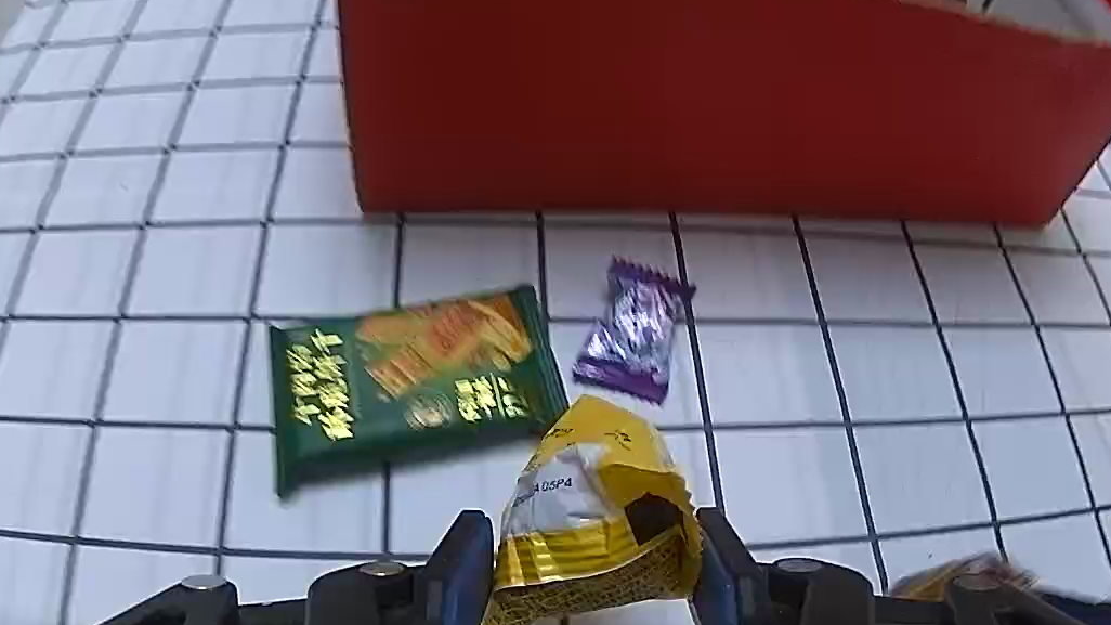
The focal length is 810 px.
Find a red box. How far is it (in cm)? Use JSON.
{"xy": [504, 81], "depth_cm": 22.2}
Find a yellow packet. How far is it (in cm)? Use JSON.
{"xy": [583, 545], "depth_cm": 13.6}
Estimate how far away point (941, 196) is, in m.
0.287
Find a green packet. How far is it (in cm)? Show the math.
Location: (449, 374)
Edges: (275, 412), (549, 346)
Size in pixels = sqrt((549 - 275)^2 + (412 - 346)^2) = 282 px
Actual size: about 8.3 cm
Depth = focal length * actual size / size in pixels = 810 * 8.3 / 282 = 23.8 cm
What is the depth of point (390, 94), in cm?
22.2
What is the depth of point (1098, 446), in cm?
25.7
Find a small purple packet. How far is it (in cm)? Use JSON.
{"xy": [625, 354], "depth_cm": 24.4}
